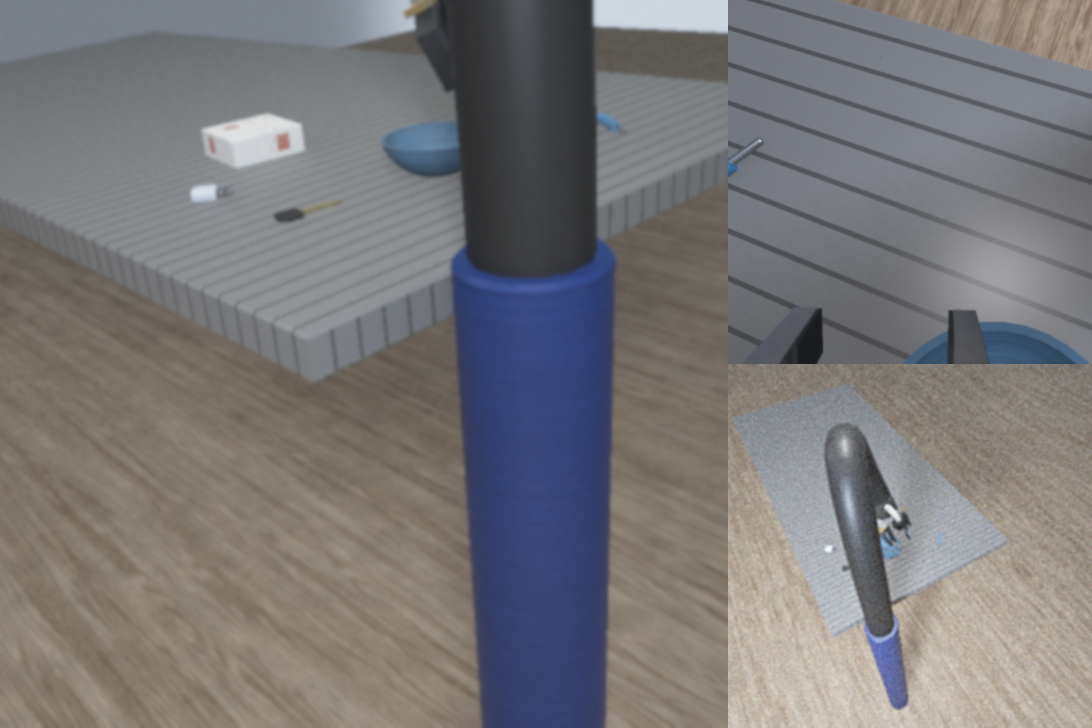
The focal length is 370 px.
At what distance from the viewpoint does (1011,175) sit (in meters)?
0.161

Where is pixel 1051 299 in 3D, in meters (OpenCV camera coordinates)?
(0.058, 0.048, 0.148)

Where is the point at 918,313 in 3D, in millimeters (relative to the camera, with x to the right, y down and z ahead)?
(4, 55, 159)

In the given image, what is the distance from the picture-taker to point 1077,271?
0.147 m

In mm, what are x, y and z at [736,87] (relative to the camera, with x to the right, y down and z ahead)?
(-87, -48, 202)

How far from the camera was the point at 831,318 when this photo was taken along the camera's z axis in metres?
0.167

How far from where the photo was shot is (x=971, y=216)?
162 millimetres

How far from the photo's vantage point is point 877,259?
167 millimetres

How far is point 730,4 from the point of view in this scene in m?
0.214

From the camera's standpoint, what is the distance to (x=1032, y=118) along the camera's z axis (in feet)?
0.539

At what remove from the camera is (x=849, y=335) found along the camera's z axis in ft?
0.537

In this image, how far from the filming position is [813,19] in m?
0.200
